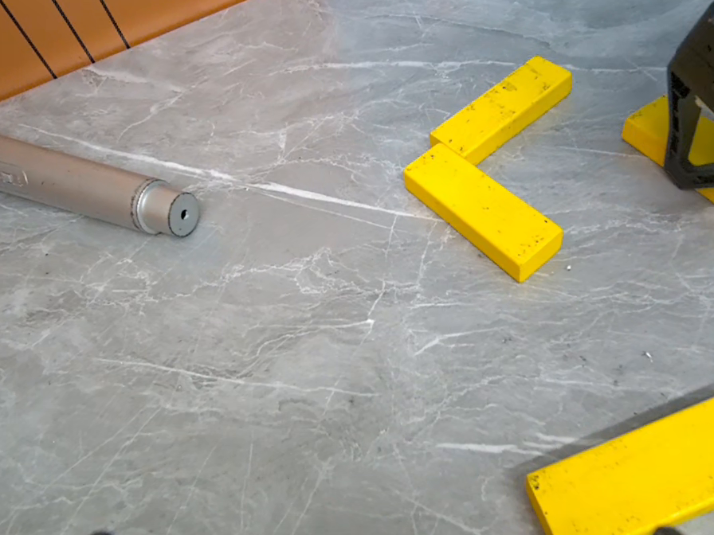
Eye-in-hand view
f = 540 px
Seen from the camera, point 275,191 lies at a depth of 335 mm.
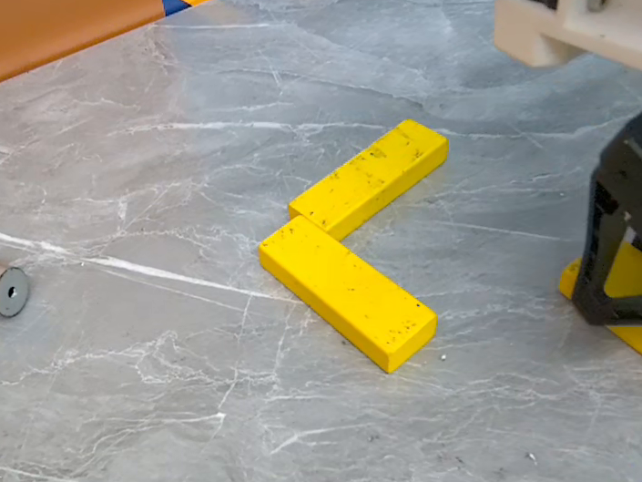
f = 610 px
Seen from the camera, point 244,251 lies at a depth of 327 mm.
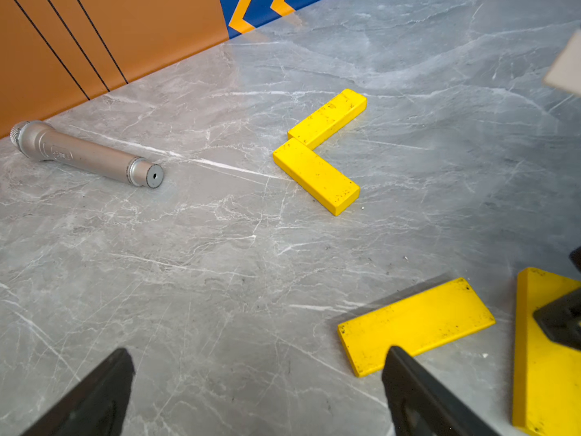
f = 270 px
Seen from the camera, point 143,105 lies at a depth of 378 mm.
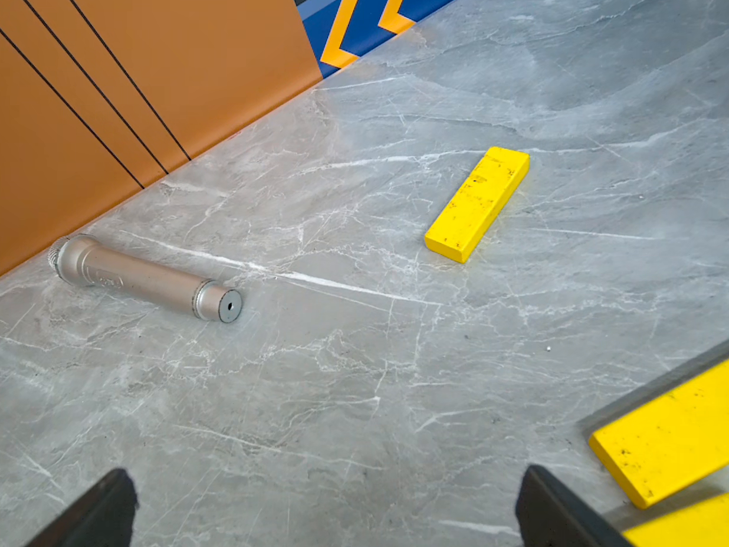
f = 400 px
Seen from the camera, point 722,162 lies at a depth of 262 mm.
